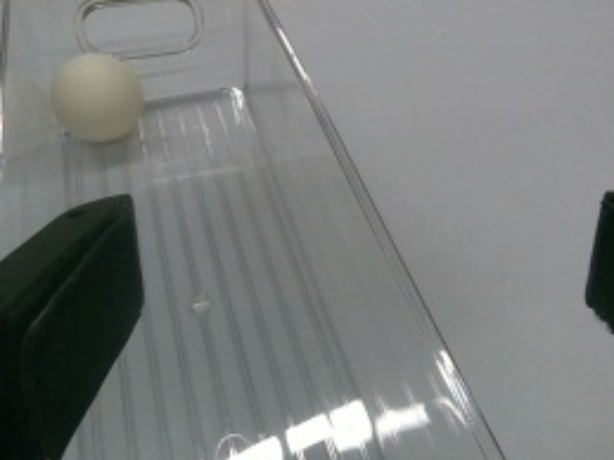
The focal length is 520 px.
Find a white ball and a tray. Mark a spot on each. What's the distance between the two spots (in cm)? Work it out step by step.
White ball: pixel (93, 86), depth ≈ 22.5 cm
Tray: pixel (283, 368), depth ≈ 18.4 cm
Difference in the image plane ≈ 13.9 cm
Depth difference = 22.5 − 18.4 = 4.1 cm
Total distance = √(difference in the image plane² + depth difference²) = √(13.9² + 4.1²) = 14.5 cm
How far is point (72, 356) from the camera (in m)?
0.07
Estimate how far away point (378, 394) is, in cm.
18.0
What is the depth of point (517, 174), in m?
0.26
